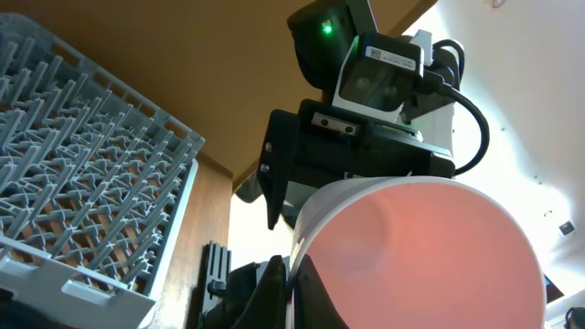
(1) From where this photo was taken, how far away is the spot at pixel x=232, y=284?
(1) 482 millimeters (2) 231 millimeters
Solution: 1
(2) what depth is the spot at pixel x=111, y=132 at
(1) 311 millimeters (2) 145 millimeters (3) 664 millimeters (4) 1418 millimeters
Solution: 3
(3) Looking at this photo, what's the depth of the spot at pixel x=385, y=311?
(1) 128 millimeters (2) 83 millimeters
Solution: 1
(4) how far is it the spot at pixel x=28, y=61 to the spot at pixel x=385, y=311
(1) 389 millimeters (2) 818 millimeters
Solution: 2
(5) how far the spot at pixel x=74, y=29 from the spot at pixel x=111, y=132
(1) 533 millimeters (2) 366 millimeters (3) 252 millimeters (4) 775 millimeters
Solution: 3
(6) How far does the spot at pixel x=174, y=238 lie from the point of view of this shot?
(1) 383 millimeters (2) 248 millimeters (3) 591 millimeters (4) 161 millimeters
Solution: 3
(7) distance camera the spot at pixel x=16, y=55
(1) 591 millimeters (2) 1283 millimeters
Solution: 1
